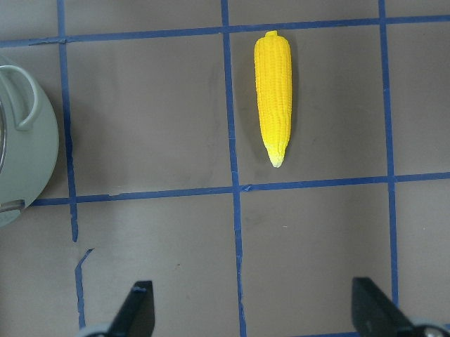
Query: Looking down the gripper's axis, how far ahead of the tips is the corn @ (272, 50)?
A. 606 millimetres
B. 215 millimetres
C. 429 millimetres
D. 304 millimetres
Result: D. 304 millimetres
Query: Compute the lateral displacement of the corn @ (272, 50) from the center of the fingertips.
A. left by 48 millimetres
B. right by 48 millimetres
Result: B. right by 48 millimetres
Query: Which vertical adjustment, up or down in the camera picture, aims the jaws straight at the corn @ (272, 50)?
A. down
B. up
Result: B. up
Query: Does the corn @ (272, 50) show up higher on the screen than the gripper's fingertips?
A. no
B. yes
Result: B. yes
